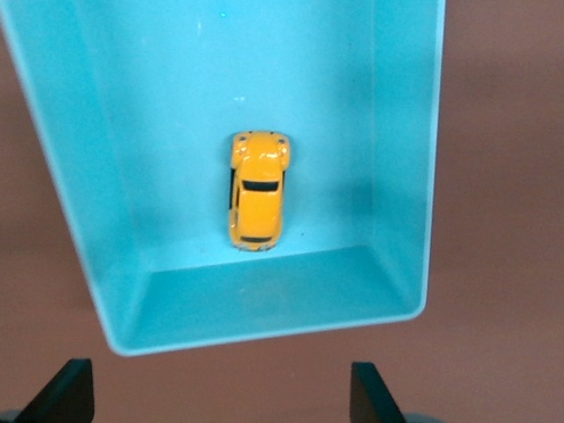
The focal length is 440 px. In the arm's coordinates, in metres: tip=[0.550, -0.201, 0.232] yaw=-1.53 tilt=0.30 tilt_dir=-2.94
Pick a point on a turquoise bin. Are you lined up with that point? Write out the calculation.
Turquoise bin: at (157, 46)
Going straight down, the gripper lands at: (224, 170)
Error right in the image ≈ -0.048 m
Error up in the image ≈ 0.103 m
Image right, in the arm's axes = (cos(yaw), sin(yaw)) = (cos(-1.53), sin(-1.53)) = (0.041, -0.999)
Image up, in the arm's axes = (-sin(yaw), cos(yaw)) = (0.999, 0.041)
Move = error right × image right + error up × image up = -0.048 × (0.041, -0.999) + 0.103 × (0.999, 0.041) = (0.101, 0.052) m
Target = tip + move = (0.550, -0.201) + (0.101, 0.052) = (0.651, -0.149) m
Length of the move = √(0.101² + 0.052²) = 0.114 m
Lined up (within 0.02 m)? 0.114 ≥ 0.02, so no
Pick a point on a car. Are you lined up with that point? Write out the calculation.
Car: at (260, 152)
Going straight down, the gripper lands at: (224, 170)
Error right in the image ≈ 0.029 m
Error up in the image ≈ 0.023 m
Image right, in the arm's axes = (cos(yaw), sin(yaw)) = (cos(-1.53), sin(-1.53)) = (0.041, -0.999)
Image up, in the arm's axes = (-sin(yaw), cos(yaw)) = (0.999, 0.041)
Move = error right × image right + error up × image up = 0.029 × (0.041, -0.999) + 0.023 × (0.999, 0.041) = (0.024, -0.028) m
Target = tip + move = (0.550, -0.201) + (0.024, -0.028) = (0.574, -0.229) m
Length of the move = √(0.024² + (-0.028)²) = 0.037 m
Lined up (within 0.02 m)? 0.037 ≥ 0.02, so no
